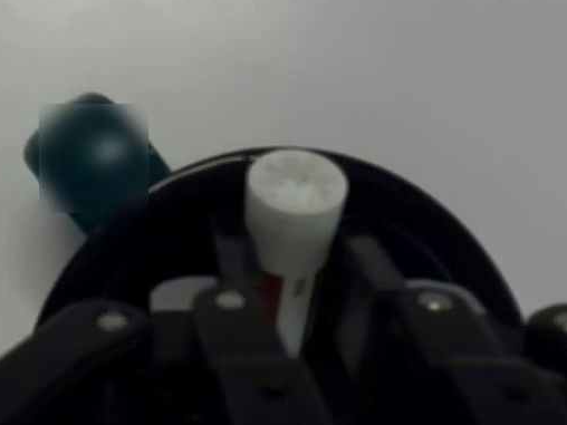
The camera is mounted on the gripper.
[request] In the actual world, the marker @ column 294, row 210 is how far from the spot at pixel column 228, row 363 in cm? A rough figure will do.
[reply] approx. 5 cm
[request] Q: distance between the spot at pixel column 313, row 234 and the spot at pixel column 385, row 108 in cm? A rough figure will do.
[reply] approx. 12 cm
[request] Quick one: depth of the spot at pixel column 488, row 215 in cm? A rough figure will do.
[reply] approx. 28 cm
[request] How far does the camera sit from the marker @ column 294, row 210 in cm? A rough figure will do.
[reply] approx. 15 cm
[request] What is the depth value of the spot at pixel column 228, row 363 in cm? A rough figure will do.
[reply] approx. 11 cm
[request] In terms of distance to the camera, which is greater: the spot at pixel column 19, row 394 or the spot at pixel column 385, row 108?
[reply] the spot at pixel column 385, row 108
